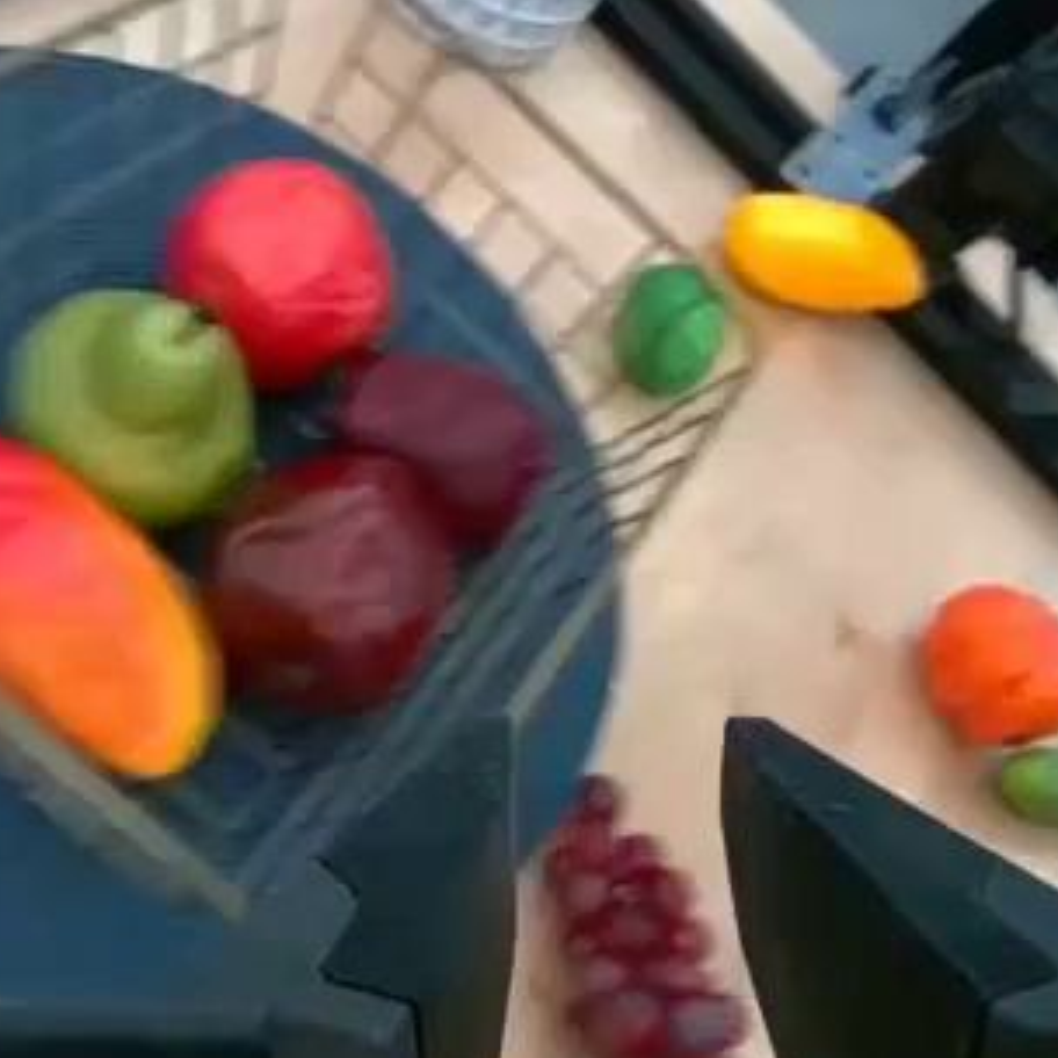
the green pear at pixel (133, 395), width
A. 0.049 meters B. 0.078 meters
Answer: B.
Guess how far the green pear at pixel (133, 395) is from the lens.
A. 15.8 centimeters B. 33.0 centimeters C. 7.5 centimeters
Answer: B.
